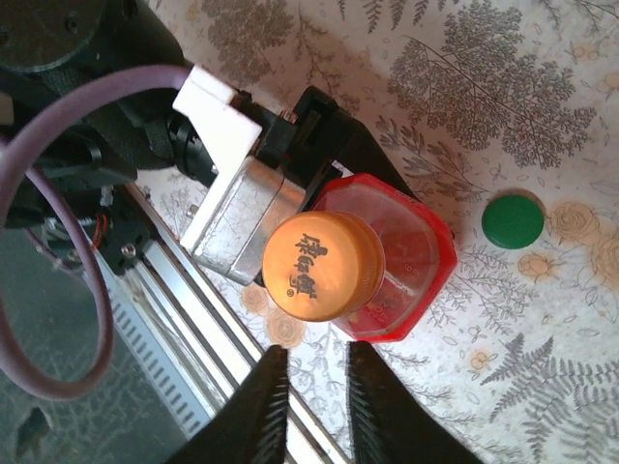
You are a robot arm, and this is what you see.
Input: From the camera's view, which side of the orange cap at x=321, y=266 faces away from the green cap at x=513, y=220, right or left, so a sideways reach there won't hit the green cap at x=513, y=220?
Output: Left
Input: If something moved straight from the lens to each object at the same pace, which trip, to the green cap at x=513, y=220 or the orange cap at x=321, y=266, would be quicker?
Output: The orange cap
Input: Swiping the green cap at x=513, y=220 away from the gripper: left or right, from the camera's view?
Output: Right
